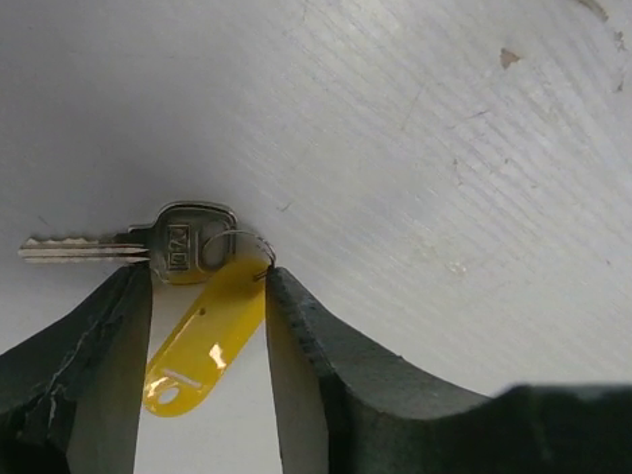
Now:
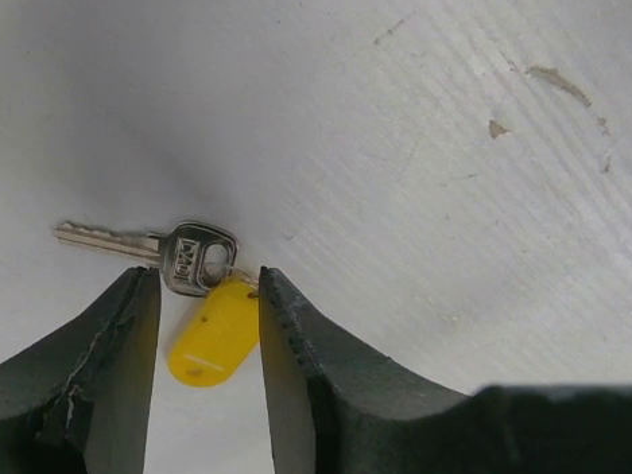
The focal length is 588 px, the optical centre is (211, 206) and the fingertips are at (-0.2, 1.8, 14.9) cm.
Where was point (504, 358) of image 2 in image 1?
[511, 300]
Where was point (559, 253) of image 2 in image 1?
[569, 184]
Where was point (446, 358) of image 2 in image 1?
[453, 309]
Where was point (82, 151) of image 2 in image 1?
[36, 145]
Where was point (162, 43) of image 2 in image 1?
out of view
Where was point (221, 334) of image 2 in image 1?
[218, 327]
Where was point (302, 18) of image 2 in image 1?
out of view
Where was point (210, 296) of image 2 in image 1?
[210, 283]
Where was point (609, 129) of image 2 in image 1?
[625, 44]
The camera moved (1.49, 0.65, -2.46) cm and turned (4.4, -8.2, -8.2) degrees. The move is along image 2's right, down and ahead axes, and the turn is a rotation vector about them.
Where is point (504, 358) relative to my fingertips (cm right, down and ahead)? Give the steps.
In image 1: (511, 300)
Lens distortion: small
Corrected for the turn = (511, 300) rotated by (-4.4, 8.2, 8.2) degrees = (611, 411)
Disparity in x = 611 − 504 = 107 px
Pixels from centre = 611 − 211 = 400 px
Depth = (focal length × move right − pixels from centre × move ahead) ÷ disparity = (588 × 1.49 − 400 × (-2.46)) ÷ 107 = (876.12 − (-984)) ÷ 107 = 1860.12 ÷ 107 = 17.4 cm
Right of the camera ≈ 8.8 cm
Down from the camera ≈ 4.6 cm
From the fingertips = (right, down, depth) − fingertips = (8.8, 4.6, 17.4) − (-0.2, 1.8, 14.9) = (9.0, 2.8, 2.5) cm
Between the fingers? no
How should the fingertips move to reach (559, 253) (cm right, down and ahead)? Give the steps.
In image 1: (569, 184)
Lens distortion: small
Corrected for the turn = (569, 184) rotated by (-4.4, 8.2, 8.2) degrees = (694, 293)
Disparity in x = 694 − 559 = 135 px
Pixels from centre = 694 − 211 = 483 px
Depth = (focal length × move right − pixels from centre × move ahead) ÷ disparity = (588 × 1.49 − 483 × (-2.46)) ÷ 135 = (876.12 − (-1188.18)) ÷ 135 = 2064.3 ÷ 135 = 15.3 cm
Right of the camera = (x − centre x) × depth ÷ focal length = (559 − 211) × 15.3 ÷ 588 = 9.1 cm
Down from the camera = (y − centre y) × depth ÷ focal length = (253 − 206) × 15.3 ÷ 588 = 1.2 cm
From the fingertips = (right, down, depth) − fingertips = (9.1, 1.2, 15.3) − (-0.2, 1.8, 14.9) = (9.3, -0.6, 0.4) cm
Between the fingers? no
